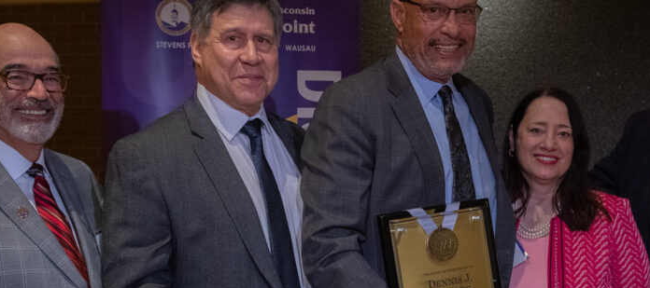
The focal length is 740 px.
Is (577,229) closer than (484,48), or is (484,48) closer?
(577,229)

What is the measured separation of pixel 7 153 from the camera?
7.68 feet

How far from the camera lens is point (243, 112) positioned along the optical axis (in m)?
2.38

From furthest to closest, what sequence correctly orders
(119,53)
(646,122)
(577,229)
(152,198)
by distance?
(119,53) > (646,122) > (577,229) > (152,198)

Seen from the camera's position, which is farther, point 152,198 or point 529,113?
point 529,113

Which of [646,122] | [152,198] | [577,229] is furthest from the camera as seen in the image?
[646,122]

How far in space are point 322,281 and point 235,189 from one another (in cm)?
37

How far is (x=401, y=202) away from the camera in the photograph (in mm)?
2167

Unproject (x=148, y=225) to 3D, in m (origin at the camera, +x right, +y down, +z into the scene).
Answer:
(-0.49, 0.23, 2.10)

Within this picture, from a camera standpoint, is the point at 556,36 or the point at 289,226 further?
the point at 556,36

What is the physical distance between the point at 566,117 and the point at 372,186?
2.95ft

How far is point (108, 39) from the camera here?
14.6 feet

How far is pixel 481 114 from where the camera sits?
2.51 metres

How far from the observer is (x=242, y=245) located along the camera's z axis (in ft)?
7.07

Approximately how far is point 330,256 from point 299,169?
49 centimetres

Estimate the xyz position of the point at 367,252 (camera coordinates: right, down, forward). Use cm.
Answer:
(13, 32, 221)

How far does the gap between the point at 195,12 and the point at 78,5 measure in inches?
188

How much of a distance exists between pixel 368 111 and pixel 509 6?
3310 millimetres

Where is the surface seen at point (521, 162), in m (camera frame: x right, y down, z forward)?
(0.71, 0.07, 2.66)

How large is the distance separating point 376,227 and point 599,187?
1407 millimetres

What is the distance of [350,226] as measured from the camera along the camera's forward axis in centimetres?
212

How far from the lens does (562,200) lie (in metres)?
2.58

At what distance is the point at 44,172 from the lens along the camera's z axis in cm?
243
